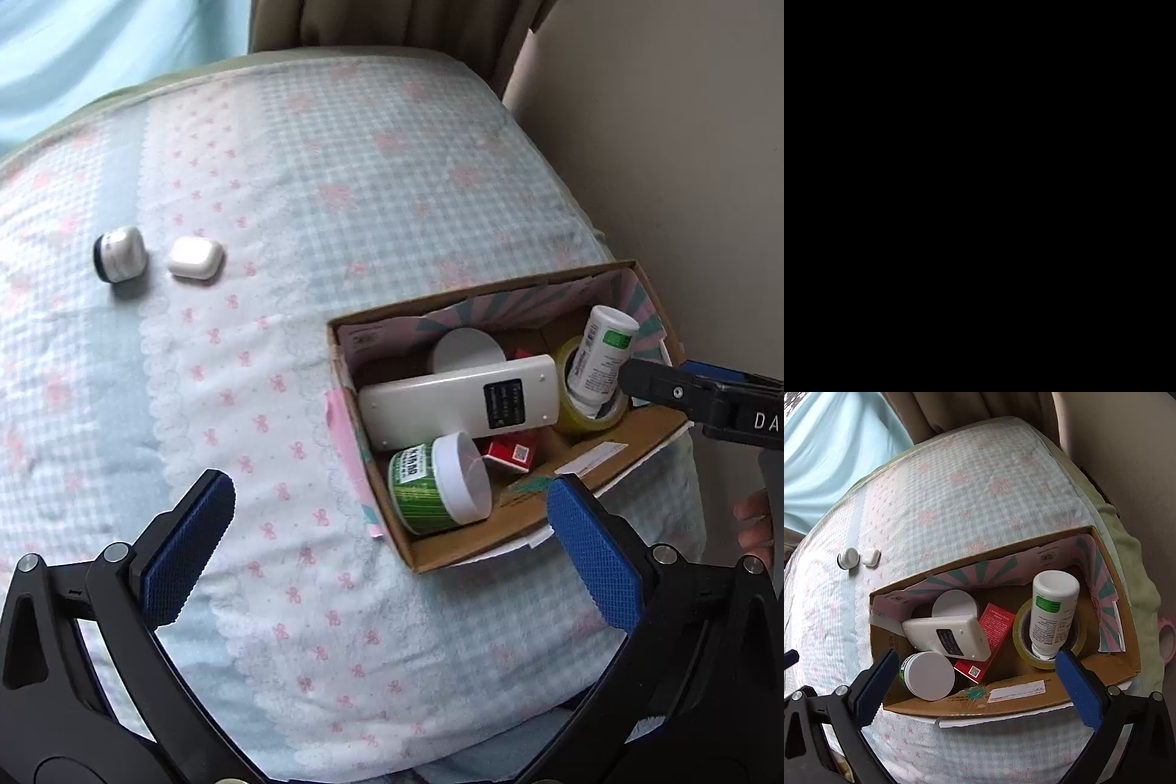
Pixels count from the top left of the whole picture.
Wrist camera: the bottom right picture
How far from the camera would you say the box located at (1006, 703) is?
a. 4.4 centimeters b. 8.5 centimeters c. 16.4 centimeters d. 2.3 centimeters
c. 16.4 centimeters
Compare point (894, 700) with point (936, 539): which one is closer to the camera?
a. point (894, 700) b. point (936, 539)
a. point (894, 700)
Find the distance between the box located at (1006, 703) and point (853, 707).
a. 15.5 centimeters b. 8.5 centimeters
a. 15.5 centimeters
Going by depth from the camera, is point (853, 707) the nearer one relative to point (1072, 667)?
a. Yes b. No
a. Yes
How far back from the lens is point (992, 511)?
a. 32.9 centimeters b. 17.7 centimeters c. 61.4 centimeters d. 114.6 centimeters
a. 32.9 centimeters
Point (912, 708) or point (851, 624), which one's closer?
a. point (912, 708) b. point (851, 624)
a. point (912, 708)
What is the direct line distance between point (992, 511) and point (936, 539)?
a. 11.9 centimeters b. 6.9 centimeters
a. 11.9 centimeters
